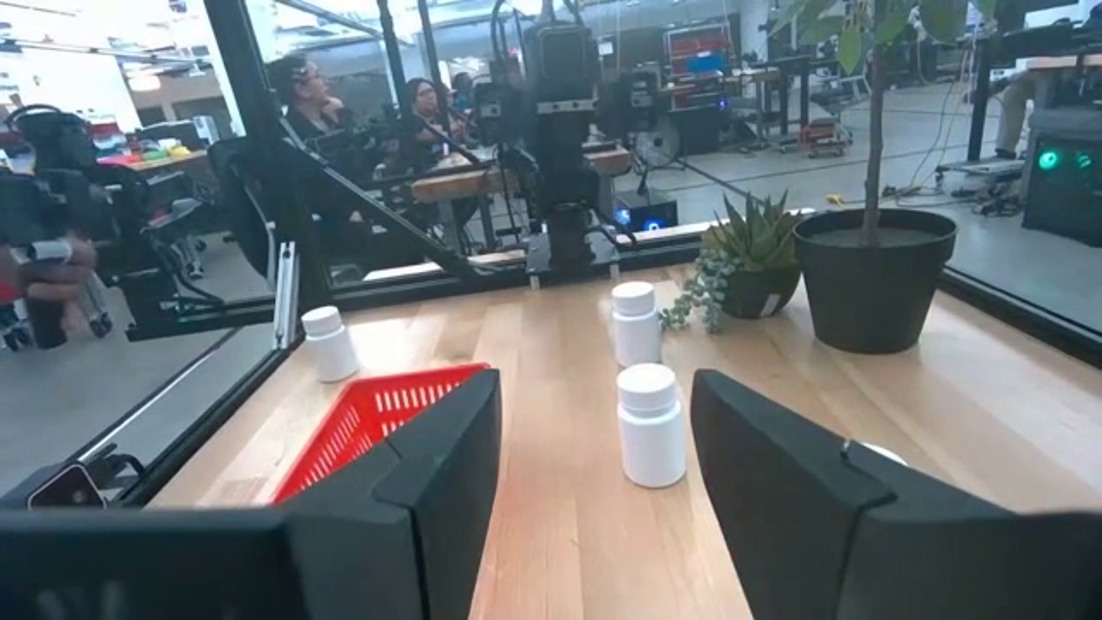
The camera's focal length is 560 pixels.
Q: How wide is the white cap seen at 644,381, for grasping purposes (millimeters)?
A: 33 millimeters.
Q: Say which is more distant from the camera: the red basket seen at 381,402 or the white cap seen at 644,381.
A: The red basket.
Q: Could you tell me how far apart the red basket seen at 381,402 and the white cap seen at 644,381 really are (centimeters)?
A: 21.1 centimeters.
